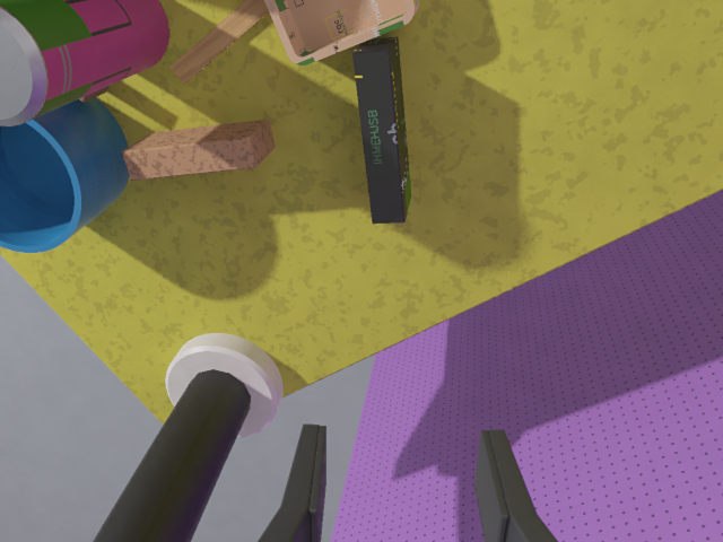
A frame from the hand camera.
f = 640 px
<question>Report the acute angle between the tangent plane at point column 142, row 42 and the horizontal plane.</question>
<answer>~90 deg</answer>
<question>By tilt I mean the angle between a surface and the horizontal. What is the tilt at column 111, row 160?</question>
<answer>~89 deg</answer>
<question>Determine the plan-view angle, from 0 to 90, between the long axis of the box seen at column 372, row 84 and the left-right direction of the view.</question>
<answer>~83 deg</answer>
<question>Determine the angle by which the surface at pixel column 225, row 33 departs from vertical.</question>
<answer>~90 deg</answer>
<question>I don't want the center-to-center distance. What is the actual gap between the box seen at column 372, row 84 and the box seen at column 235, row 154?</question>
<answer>~6.5 cm</answer>
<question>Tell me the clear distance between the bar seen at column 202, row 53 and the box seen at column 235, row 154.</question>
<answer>~2.8 cm</answer>
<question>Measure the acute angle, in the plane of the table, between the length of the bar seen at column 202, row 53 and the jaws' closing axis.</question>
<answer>~38 deg</answer>
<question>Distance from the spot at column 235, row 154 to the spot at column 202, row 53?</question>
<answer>~6.8 cm</answer>
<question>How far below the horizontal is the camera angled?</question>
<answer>~60 deg</answer>
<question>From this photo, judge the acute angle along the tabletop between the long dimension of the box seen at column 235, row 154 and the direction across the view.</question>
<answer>~9 deg</answer>
